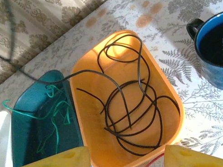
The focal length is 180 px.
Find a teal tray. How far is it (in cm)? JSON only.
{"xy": [27, 133], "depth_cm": 41.1}
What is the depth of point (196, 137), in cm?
27.1
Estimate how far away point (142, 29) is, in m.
0.41
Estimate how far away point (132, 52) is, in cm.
38.8
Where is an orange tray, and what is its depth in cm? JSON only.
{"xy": [92, 137], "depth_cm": 30.2}
